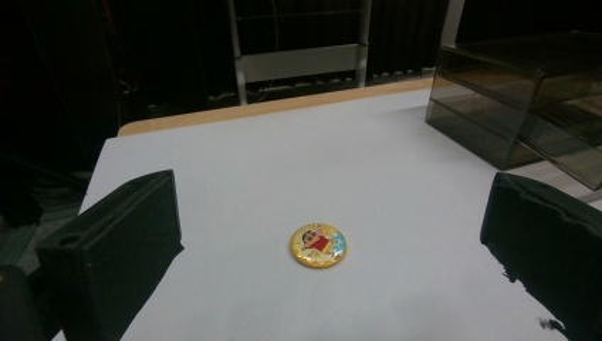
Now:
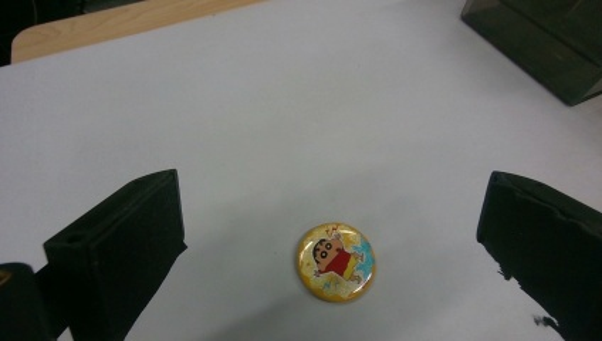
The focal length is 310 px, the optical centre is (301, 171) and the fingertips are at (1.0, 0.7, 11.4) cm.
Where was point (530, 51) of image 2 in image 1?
[471, 138]
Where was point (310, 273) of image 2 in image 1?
[299, 248]
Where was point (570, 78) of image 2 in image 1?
[498, 153]
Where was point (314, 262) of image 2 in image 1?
[302, 242]
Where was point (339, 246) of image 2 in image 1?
[321, 235]
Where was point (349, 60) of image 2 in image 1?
[344, 142]
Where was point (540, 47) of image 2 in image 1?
[476, 135]
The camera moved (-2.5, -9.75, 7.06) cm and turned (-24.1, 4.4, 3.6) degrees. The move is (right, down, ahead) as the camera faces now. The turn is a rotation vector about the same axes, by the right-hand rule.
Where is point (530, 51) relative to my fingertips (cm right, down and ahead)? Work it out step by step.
Same point in image 1: (471, 138)
Lens distortion: small
Without the rotation = (471, 138) rotated by (24.1, -4.4, -3.6) degrees = (457, -16)
Parallax in x = 457 - 530 = -73 px
Pixels from centre = 457 - 301 = 156 px
Depth = (focal length * move right - pixels from centre * move ahead) / parallax = (310 * (-2.5) - 156 * 7.06) / (-73) = (-775 - 1101.36) / (-73) = -1876.36 / (-73) = 25.7 cm
Right of the camera ≈ 19.2 cm
Down from the camera ≈ -10.1 cm
From the fingertips = (right, down, depth) - fingertips = (19.2, -10.1, 25.7) - (1.0, 0.7, 11.4) = (18.2, -10.8, 14.3) cm
Between the fingers? no
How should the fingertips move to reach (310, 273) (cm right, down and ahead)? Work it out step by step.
Same point in image 1: (299, 248)
Lens distortion: small
Without the rotation = (299, 248) rotated by (24.1, -4.4, -3.6) degrees = (276, 116)
Parallax in y = 116 - 273 = -157 px
Pixels from centre = 116 - 171 = -55 px
Depth = (focal length * move down - pixels from centre * move ahead) / parallax = (310 * (-9.75) - (-55) * 7.06) / (-157) = (-3022.5 - (-388.3)) / (-157) = -2634.2 / (-157) = 16.8 cm
Right of the camera = (x - centre x) * depth / focal length = (310 - 301) * 16.8 / 310 = 0.5 cm
Down from the camera = (y - centre y) * depth / focal length = (273 - 171) * 16.8 / 310 = 5.5 cm
From the fingertips = (right, down, depth) - fingertips = (0.5, 5.5, 16.8) - (1.0, 0.7, 11.4) = (-0.5, 4.8, 5.4) cm
Between the fingers? no
